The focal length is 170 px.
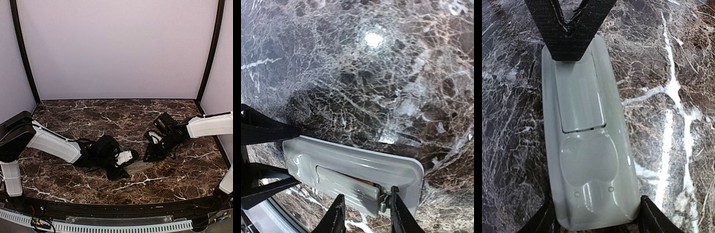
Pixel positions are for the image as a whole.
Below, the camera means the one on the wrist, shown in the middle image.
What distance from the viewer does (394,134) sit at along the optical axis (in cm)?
10.8

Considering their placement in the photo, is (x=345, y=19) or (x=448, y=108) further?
(x=345, y=19)

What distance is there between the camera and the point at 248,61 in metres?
0.20

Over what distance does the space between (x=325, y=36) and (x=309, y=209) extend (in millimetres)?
208

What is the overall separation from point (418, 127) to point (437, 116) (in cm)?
1.4

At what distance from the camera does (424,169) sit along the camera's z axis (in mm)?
101

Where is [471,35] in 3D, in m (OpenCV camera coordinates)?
(0.062, -0.045, 0.069)

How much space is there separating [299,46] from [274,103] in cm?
7.8

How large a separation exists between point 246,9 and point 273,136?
231 mm

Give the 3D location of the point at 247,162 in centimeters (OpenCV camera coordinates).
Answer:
(-13.9, 5.8, 17.4)

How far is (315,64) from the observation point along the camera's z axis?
13.2 cm

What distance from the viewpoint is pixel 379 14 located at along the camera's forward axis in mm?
94

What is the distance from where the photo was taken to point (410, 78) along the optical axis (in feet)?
0.31

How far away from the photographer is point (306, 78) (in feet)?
0.46

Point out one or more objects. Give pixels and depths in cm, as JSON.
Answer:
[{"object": "battery cover", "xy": [347, 187], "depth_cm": 10.6}, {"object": "remote", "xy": [361, 162], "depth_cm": 10.4}]

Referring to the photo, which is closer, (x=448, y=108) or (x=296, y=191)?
(x=448, y=108)

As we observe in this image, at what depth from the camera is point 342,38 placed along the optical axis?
11.3 centimetres

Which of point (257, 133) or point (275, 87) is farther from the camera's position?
point (275, 87)
